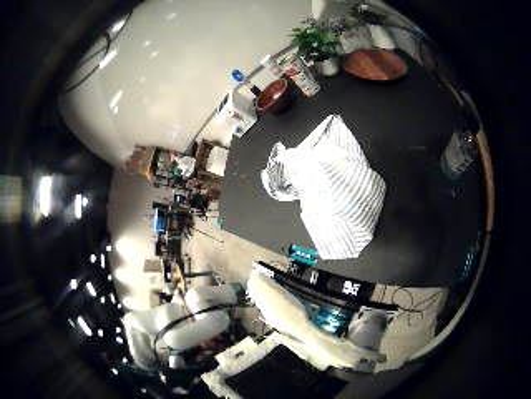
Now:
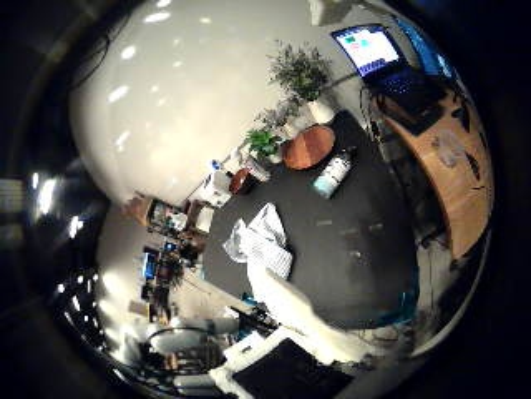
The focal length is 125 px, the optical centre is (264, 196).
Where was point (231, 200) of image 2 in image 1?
[257, 125]
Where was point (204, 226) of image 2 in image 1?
[217, 169]
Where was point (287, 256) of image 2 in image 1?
[381, 183]
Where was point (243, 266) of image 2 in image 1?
[291, 206]
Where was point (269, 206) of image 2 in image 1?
[334, 119]
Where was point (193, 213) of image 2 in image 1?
[202, 155]
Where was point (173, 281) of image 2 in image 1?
[184, 233]
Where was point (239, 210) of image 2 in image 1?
[274, 133]
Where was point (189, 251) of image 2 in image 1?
[199, 201]
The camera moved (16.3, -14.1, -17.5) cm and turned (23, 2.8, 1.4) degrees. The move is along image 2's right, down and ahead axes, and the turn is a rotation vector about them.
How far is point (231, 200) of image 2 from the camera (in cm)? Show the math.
Same point in image 1: (257, 125)
Lens distortion: too large to triangulate
Depth by eye ≈ 91.5 cm
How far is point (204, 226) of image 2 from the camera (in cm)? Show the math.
Same point in image 1: (217, 169)
Lens distortion: small
With the camera's turn undone = (217, 169) rotated by (-23, -2.8, -1.4) degrees = (210, 221)
Shift in x = 210 - 204 = 6 px, too small to triangulate
Depth by eye ≈ 140.2 cm
